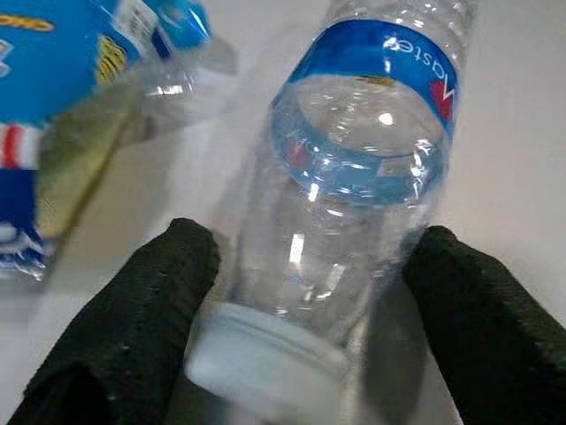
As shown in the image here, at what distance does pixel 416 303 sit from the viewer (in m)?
0.092

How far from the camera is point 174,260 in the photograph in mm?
74

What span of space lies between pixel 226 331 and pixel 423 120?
7.8 cm

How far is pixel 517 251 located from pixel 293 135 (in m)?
0.079

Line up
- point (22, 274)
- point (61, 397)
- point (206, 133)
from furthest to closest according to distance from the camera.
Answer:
point (206, 133) → point (22, 274) → point (61, 397)

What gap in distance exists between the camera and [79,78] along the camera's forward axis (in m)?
0.093

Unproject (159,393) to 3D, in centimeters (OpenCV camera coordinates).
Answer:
(-2.2, 3.3, 6.3)

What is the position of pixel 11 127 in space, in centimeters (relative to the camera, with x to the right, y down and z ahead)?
(-5.6, -1.7, 7.3)

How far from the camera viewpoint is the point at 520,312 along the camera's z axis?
61 millimetres

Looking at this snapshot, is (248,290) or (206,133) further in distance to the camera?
(206,133)

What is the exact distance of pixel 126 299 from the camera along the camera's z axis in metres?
0.062

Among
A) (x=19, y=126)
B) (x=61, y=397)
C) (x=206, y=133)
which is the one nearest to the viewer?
(x=61, y=397)

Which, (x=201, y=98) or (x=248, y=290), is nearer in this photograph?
(x=248, y=290)

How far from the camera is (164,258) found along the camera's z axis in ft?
0.241

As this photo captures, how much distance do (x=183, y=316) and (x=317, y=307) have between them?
0.030 metres

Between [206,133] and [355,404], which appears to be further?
[206,133]

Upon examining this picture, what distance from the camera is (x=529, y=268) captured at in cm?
10.8

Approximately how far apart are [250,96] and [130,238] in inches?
3.07

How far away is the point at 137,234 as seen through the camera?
10.5 cm

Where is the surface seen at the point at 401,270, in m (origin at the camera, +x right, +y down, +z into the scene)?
(0.031, 0.016, 0.094)

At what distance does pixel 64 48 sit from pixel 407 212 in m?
0.101

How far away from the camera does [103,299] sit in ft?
0.206

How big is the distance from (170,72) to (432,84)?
0.343ft
